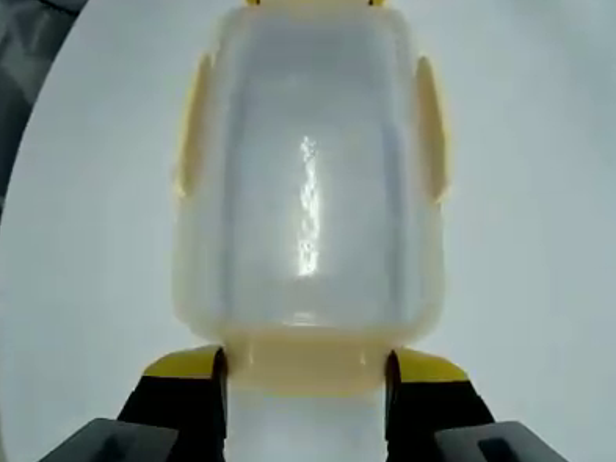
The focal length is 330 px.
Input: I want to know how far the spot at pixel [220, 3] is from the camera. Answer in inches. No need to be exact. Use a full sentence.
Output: From where the picture was taken, the spot at pixel [220, 3] is about 10 inches away.
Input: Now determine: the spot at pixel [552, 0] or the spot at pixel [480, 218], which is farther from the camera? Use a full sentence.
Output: Between the spot at pixel [552, 0] and the spot at pixel [480, 218], the greater distance from the camera belongs to the spot at pixel [552, 0].
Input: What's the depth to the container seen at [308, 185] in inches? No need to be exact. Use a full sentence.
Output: Relative to the camera, the container seen at [308, 185] sits at a depth of 7 inches.
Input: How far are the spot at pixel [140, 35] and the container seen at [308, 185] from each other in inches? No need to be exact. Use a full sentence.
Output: From the spot at pixel [140, 35] to the container seen at [308, 185] it is 9 inches.
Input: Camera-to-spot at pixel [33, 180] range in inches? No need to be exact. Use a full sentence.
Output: The estimated depth of the spot at pixel [33, 180] from the camera is 8 inches.
